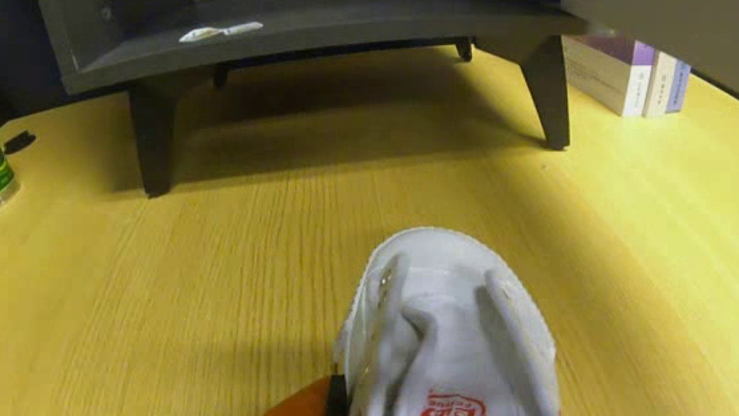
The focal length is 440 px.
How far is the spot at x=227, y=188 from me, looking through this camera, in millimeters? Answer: The spot at x=227, y=188 sits about 345mm away.
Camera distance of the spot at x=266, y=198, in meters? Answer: Its depth is about 0.327m.
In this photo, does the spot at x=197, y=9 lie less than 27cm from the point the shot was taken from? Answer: No
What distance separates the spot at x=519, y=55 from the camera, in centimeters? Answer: Close to 31.9cm.
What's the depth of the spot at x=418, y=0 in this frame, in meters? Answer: Somewhere near 0.314m.
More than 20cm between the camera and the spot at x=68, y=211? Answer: Yes
